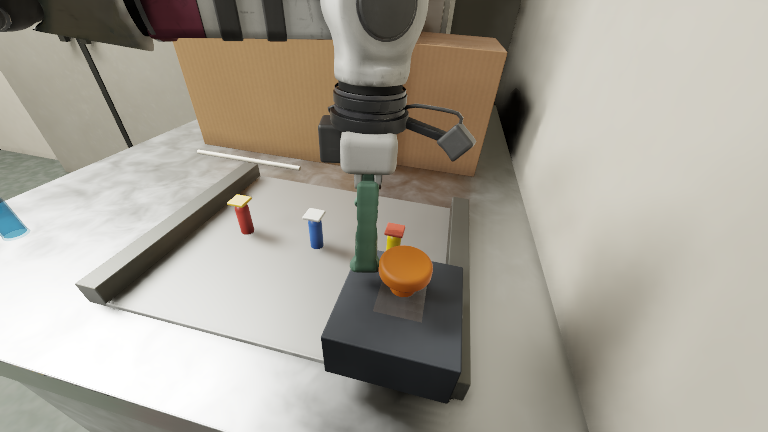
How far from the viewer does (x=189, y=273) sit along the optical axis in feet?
1.325

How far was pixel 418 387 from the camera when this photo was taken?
264 mm

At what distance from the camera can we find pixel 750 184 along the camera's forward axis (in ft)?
0.593

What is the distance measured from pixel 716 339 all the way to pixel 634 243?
0.103m

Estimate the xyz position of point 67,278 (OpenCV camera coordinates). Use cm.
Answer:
(-42.3, 8.3, 39.5)

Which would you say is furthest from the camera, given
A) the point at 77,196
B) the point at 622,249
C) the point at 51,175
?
the point at 51,175

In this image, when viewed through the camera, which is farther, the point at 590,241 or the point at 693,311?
the point at 590,241

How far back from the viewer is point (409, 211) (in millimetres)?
553

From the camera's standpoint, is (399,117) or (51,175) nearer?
(399,117)

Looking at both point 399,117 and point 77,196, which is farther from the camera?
point 77,196

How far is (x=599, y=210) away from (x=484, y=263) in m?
0.175

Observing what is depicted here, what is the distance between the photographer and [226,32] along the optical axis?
0.739 feet

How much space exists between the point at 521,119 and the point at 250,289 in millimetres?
729

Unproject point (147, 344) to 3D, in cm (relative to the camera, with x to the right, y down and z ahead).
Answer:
(-26.4, 14.3, 33.0)

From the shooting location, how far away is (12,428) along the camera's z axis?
1.003 m

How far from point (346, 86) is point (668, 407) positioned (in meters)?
0.331

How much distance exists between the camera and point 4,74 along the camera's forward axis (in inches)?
75.23

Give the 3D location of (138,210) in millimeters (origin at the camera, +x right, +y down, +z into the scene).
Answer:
(-432, -10, 521)

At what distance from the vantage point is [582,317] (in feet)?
1.087

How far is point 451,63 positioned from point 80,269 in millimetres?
681

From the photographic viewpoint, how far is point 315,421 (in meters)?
0.280

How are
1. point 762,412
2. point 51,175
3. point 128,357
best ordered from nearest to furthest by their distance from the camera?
point 762,412 < point 128,357 < point 51,175

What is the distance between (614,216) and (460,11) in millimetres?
1054
